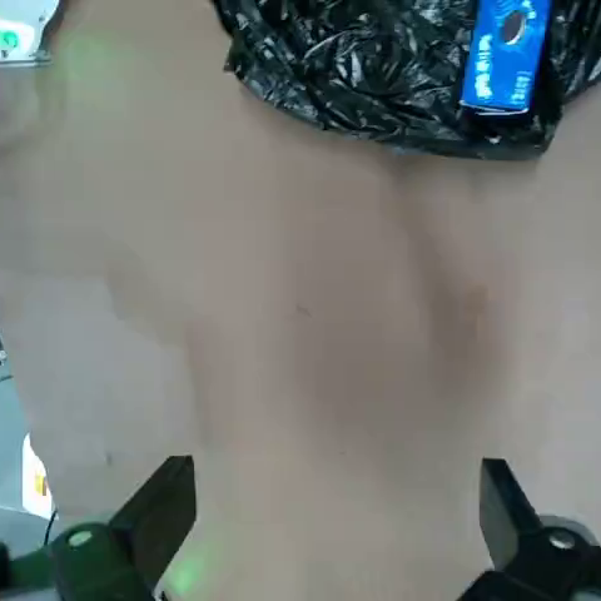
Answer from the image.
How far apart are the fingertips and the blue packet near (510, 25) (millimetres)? 370 millimetres away.
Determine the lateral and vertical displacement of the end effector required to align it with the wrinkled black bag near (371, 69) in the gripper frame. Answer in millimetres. Move the gripper 7 millimetres right and 237 millimetres up.
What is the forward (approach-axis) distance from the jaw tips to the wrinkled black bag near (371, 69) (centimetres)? About 34.0 centimetres, forward only.
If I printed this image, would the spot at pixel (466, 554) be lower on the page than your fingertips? Yes.
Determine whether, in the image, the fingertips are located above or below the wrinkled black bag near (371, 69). The fingertips appear below the wrinkled black bag near (371, 69) in the image.
